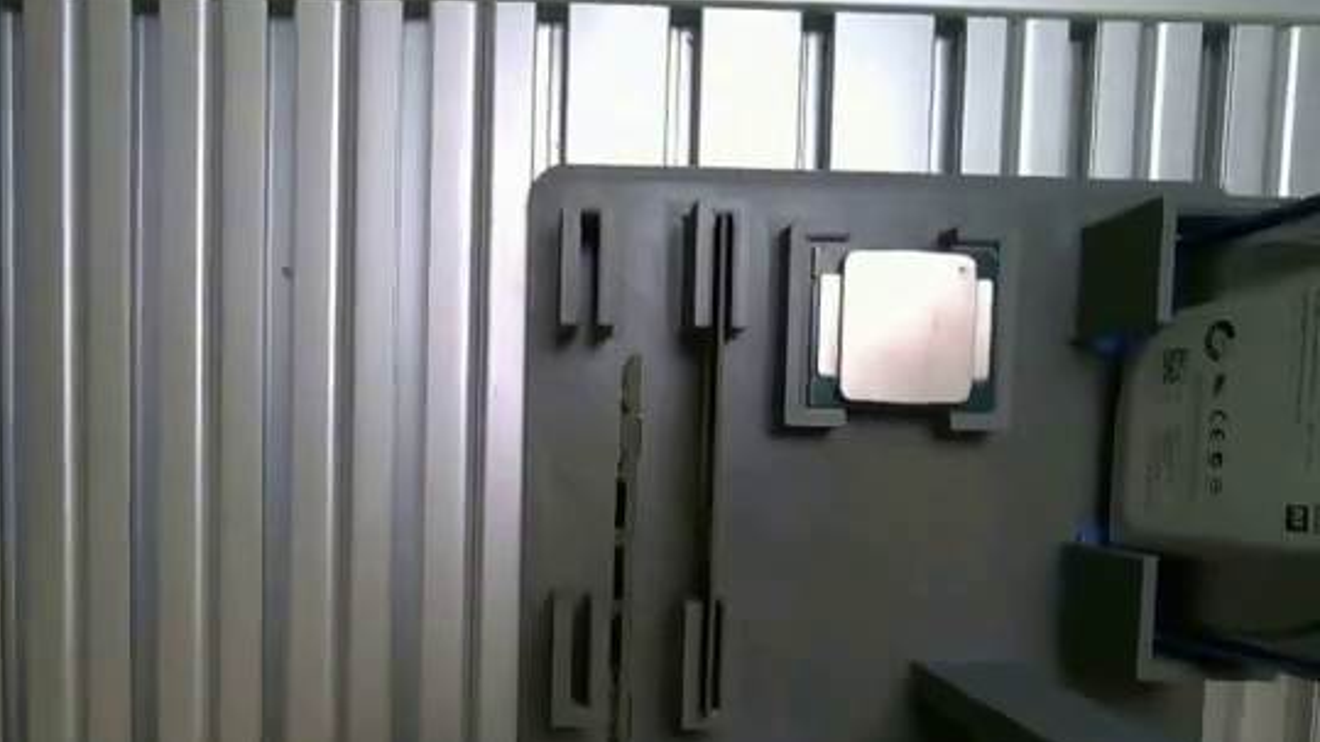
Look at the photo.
Query: Give me the width of the square silver processor at column 904, row 312, please. In millimeters, please. Digits only.
Result: 49
Query: Camera-to-square silver processor at column 904, row 312 range (millimeters)? Digits only.
Result: 268
